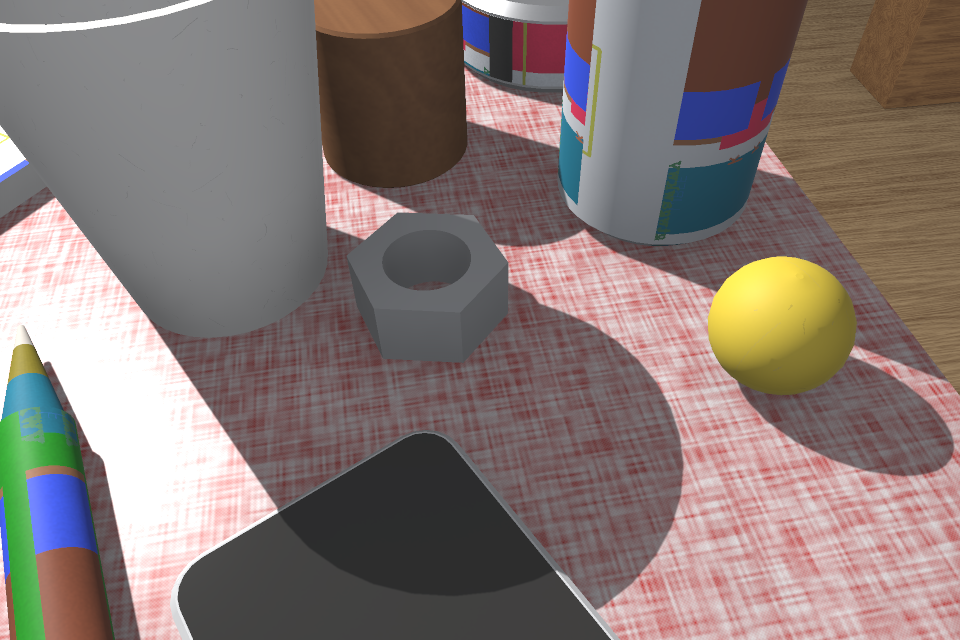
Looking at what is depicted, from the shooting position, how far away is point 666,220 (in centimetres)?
22.0

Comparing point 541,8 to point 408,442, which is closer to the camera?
point 408,442

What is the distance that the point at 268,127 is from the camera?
0.560 feet

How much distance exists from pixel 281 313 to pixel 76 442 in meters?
0.062

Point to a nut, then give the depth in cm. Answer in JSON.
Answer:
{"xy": [429, 259], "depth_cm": 22.0}

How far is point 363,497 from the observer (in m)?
0.169

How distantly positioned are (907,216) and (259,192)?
4.685 ft

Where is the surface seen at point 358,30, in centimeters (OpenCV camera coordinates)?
(-3.5, -8.5, 21.9)

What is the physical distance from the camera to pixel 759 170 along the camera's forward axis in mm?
261

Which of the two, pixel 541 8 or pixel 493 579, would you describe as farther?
pixel 541 8

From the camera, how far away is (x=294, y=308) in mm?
220

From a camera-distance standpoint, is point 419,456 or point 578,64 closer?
point 419,456

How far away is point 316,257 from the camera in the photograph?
218mm

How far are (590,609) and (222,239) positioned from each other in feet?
0.395

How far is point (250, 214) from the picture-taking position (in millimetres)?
183

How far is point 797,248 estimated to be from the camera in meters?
0.233

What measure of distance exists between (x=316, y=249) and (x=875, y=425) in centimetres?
15.6

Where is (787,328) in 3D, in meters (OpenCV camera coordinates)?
(0.070, 0.002, 0.172)
